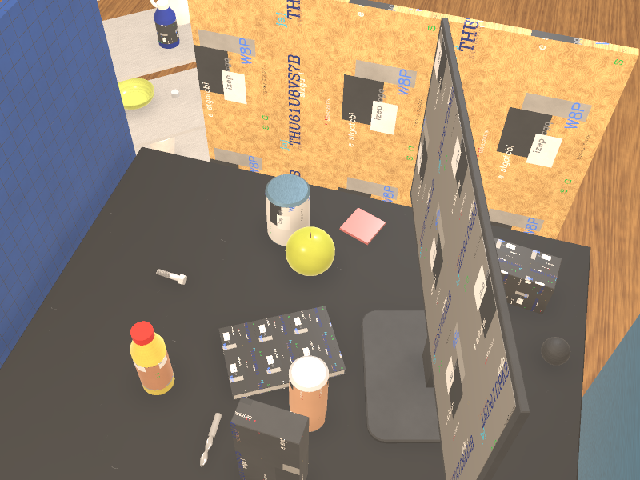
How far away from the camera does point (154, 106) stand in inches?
82.89

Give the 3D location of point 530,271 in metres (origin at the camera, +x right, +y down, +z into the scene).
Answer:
(0.331, 0.050, 1.110)

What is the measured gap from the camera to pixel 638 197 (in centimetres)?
225.6

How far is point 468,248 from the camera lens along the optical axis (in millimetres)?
741

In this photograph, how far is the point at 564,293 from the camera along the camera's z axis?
1175 mm

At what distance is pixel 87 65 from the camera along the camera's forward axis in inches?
45.61

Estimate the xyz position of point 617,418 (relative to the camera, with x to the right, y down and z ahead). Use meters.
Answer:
(0.563, 0.337, 1.341)

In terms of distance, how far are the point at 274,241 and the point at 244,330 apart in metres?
0.189

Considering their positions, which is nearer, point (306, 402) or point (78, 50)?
point (306, 402)

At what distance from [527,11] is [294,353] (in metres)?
2.297

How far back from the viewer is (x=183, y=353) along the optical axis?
3.575ft

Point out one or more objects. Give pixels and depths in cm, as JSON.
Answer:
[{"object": "box", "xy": [270, 442], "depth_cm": 83.5}, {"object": "monitor", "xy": [452, 307], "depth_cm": 82.0}]

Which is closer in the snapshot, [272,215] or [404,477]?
[404,477]

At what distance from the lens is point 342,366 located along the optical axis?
1063 millimetres

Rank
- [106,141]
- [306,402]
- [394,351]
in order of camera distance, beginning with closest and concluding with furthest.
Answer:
[306,402] < [394,351] < [106,141]

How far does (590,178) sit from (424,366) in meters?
1.484

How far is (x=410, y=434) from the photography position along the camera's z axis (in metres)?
1.004

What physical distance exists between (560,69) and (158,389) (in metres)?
0.921
